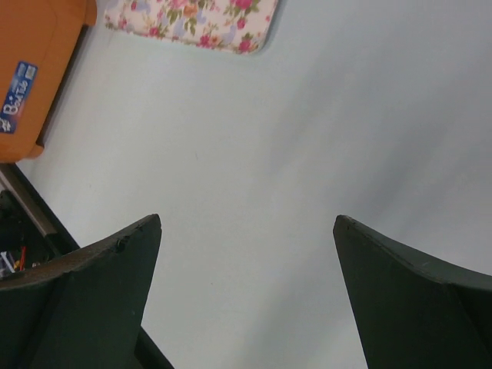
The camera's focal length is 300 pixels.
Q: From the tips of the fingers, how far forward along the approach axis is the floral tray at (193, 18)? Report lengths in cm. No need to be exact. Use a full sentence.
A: Counting only the direction the gripper points, the floral tray at (193, 18) is ahead of the jaw tips by 36 cm.
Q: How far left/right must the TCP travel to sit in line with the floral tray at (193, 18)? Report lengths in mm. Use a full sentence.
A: Measured left/right from the fingertips, the floral tray at (193, 18) sits 77 mm left.
